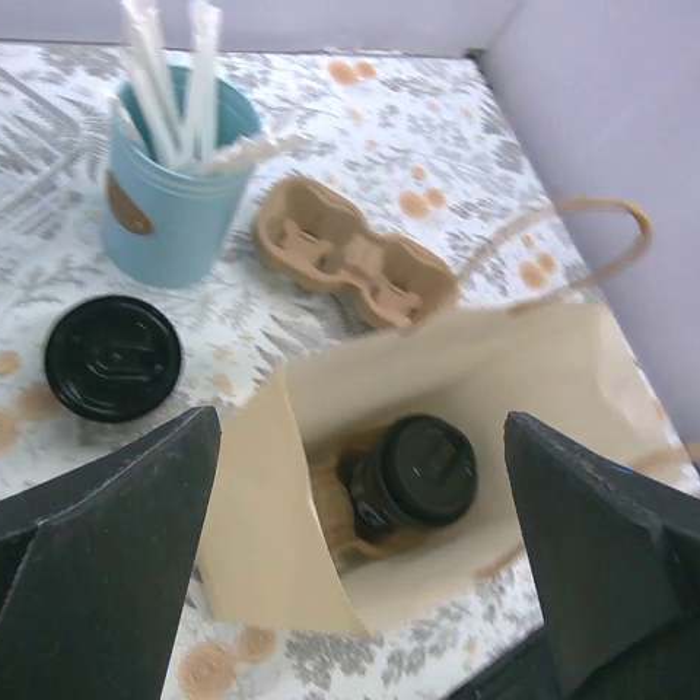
Is it false or true that the takeout coffee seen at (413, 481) lies on the side of the cup opposite the right? Answer in JSON. -> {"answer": "false"}
If you listed the objects in the order a Hebrew reader scans a line, which comes last, the black lid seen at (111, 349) or the takeout coffee? Answer in JSON. -> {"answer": "the black lid"}
Would turning the camera to the left make the cup drift toward the edge of the frame? Answer in JSON. -> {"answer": "no"}
